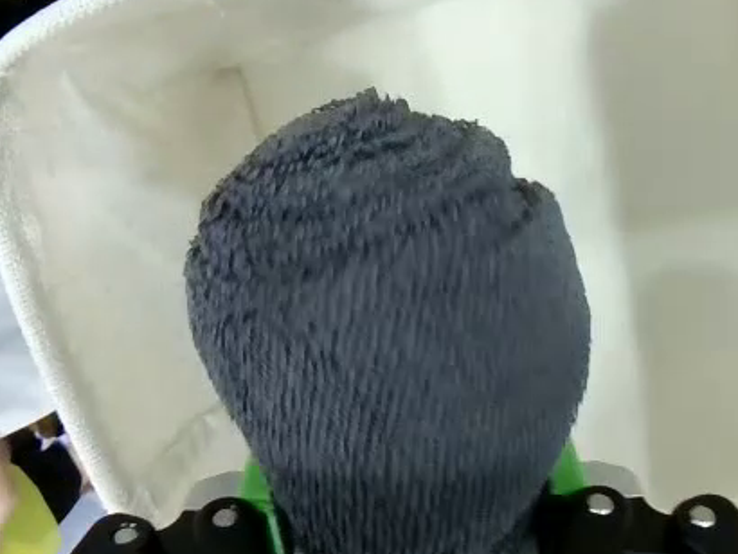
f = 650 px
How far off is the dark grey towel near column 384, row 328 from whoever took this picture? 9.9 cm
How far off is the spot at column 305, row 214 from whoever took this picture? 10.0 cm
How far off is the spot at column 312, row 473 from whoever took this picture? 10.6 cm
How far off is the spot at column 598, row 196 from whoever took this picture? 23.0 cm
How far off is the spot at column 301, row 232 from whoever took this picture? 10.0 cm
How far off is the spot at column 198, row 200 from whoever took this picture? 21.4 cm
